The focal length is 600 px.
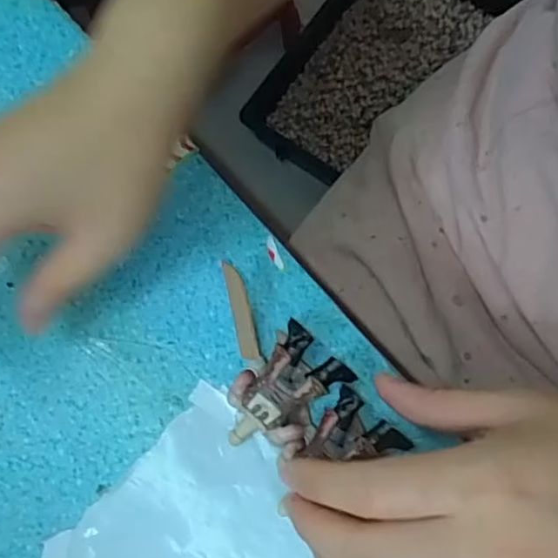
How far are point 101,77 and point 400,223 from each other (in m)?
0.262

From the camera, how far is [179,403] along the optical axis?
0.897ft

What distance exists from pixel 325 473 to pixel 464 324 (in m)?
0.219

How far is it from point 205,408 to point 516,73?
0.977 feet

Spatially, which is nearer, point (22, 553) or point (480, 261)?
point (22, 553)

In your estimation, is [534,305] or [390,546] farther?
[534,305]

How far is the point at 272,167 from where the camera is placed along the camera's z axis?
3.449 ft

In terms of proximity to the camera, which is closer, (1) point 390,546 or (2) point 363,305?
(1) point 390,546

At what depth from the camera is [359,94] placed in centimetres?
105.2

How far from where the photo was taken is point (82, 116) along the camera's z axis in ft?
0.672

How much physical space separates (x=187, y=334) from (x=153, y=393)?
0.032 metres

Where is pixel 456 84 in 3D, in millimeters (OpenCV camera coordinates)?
(128, -140, 450)

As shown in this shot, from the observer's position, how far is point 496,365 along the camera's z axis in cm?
40.1

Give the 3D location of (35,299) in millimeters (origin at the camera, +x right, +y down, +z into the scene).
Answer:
(-94, 8, 225)

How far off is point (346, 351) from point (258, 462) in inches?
2.60

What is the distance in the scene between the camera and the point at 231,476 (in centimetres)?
26.7

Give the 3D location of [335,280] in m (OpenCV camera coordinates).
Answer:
(0.041, 0.002, 0.446)

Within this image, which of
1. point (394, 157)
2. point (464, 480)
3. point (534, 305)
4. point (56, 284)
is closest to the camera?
point (464, 480)

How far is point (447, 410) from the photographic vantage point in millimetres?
236

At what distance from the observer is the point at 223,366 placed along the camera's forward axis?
27.8 cm

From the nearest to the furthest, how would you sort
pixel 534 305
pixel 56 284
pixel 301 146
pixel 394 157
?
1. pixel 56 284
2. pixel 534 305
3. pixel 394 157
4. pixel 301 146

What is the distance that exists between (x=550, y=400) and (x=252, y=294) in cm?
13.4

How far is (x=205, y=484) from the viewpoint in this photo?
0.872 ft
